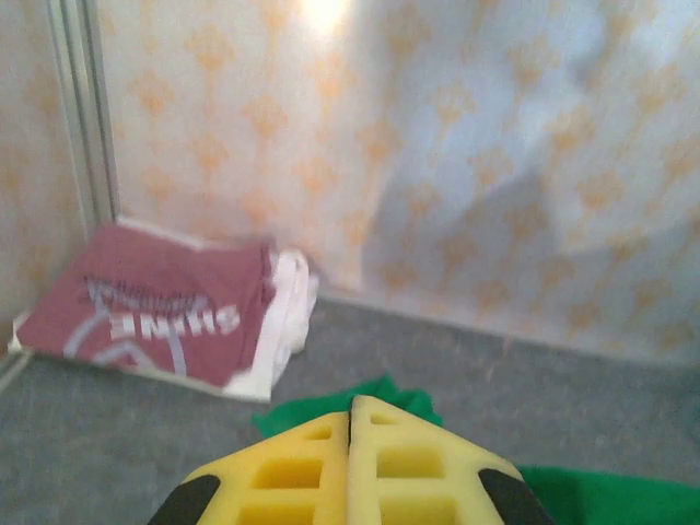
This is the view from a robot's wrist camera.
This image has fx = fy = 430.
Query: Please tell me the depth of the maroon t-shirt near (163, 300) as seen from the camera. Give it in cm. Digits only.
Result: 51
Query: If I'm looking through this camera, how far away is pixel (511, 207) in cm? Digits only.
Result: 56
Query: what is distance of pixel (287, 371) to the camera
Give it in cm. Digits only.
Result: 49
